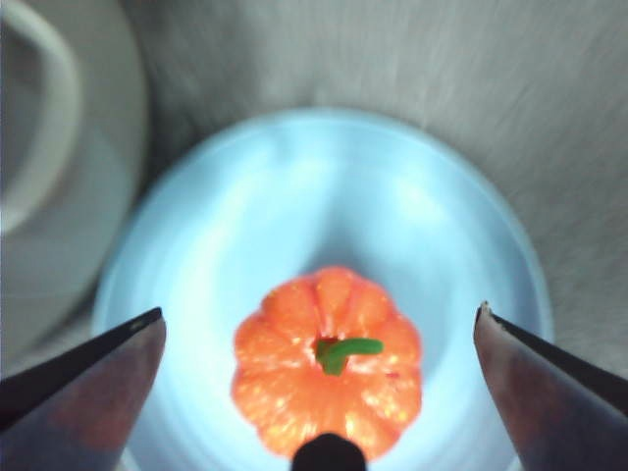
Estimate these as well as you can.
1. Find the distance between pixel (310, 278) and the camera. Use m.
Approximately 0.180m.
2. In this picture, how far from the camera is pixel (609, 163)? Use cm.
Looks like 22.1cm.
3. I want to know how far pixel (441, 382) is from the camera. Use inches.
The depth is 8.4in.
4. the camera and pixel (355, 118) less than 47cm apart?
Yes.
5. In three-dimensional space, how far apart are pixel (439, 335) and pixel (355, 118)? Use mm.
They're about 112mm apart.
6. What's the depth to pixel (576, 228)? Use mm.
219mm from the camera.
